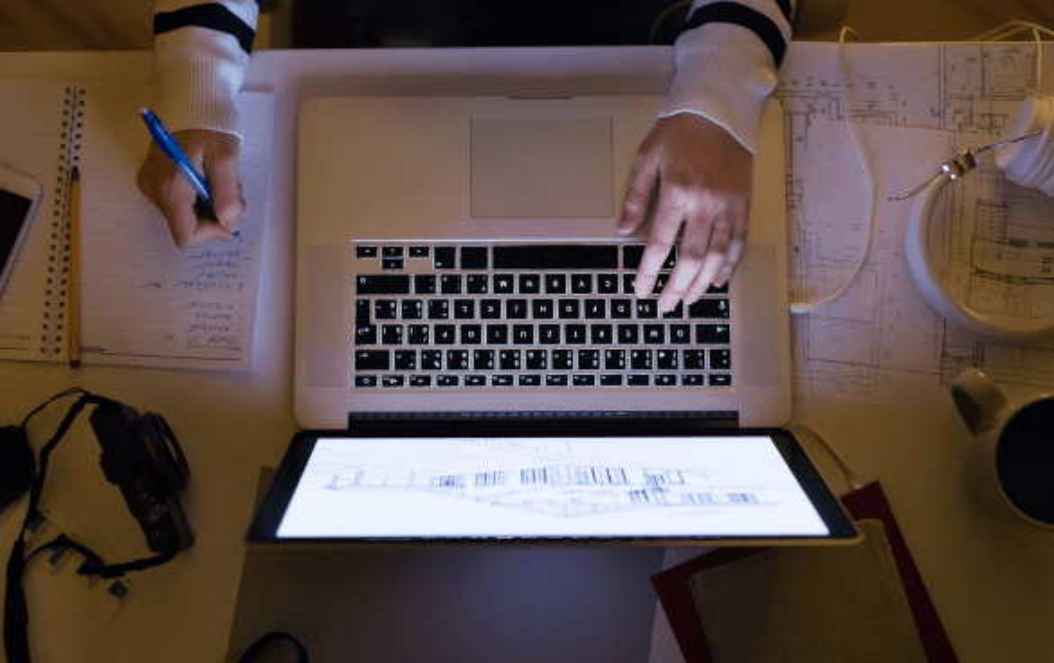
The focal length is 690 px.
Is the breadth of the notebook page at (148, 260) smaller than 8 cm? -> No.
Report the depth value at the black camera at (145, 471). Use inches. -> 18.7 in.
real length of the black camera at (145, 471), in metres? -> 0.114 m.
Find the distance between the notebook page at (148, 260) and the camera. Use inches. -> 20.8 in.
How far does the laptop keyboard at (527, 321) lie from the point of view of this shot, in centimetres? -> 49.8 cm.
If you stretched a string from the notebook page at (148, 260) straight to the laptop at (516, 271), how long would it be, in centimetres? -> 28.4 cm.
